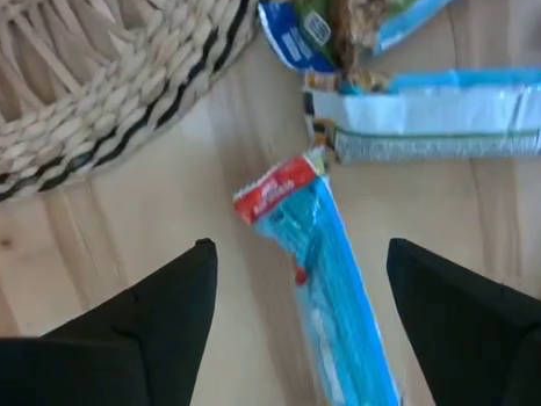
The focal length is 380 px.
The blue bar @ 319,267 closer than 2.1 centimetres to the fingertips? no
